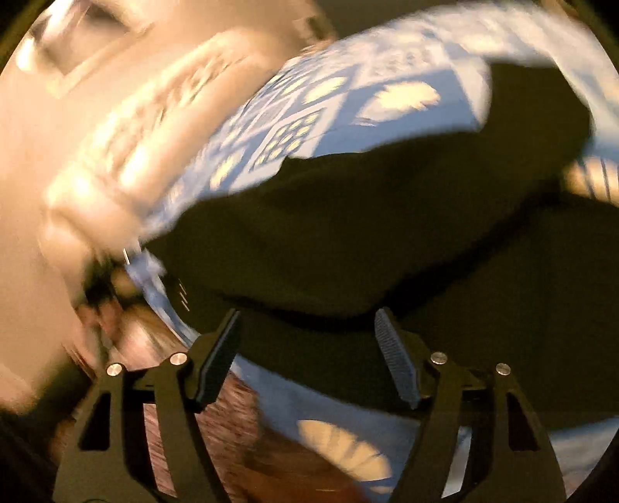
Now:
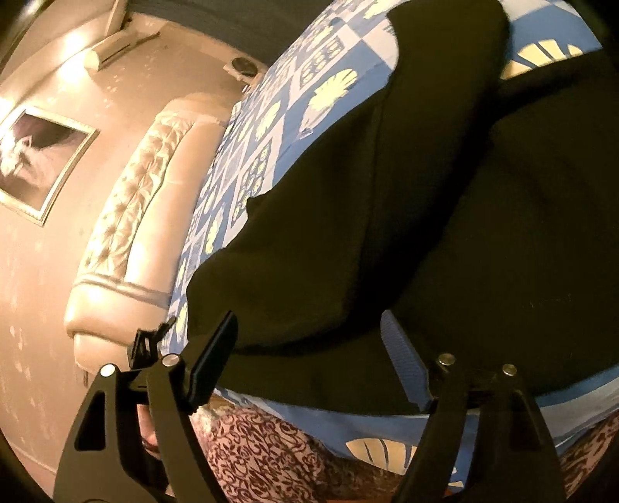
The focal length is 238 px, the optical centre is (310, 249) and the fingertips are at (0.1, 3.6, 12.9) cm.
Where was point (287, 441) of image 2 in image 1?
[233, 399]
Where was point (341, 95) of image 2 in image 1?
[416, 108]
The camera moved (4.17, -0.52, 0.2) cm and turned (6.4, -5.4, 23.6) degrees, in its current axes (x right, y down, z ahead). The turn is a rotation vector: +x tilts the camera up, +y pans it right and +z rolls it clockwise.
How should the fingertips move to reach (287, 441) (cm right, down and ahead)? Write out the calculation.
Match in image 1: (233, 399)
Lens distortion: too large to triangulate
Estimated depth ≈ 21.8 cm
Right of the camera ≈ -2.8 cm
Down from the camera ≈ 23.3 cm
From the fingertips = (right, down, depth) − fingertips = (-2.8, 23.3, 21.8) − (0.1, 3.6, 12.9) = (-2.9, 19.7, 8.9) cm
Between the fingers? no
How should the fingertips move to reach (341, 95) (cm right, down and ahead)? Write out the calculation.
Match in image 1: (416, 108)
Lens distortion: too large to triangulate
Estimated depth ≈ 25.5 cm
Right of the camera ≈ 3.9 cm
Down from the camera ≈ -19.5 cm
From the fingertips = (right, down, depth) − fingertips = (3.9, -19.5, 25.5) − (0.1, 3.6, 12.9) = (3.8, -23.1, 12.6) cm
Between the fingers? no
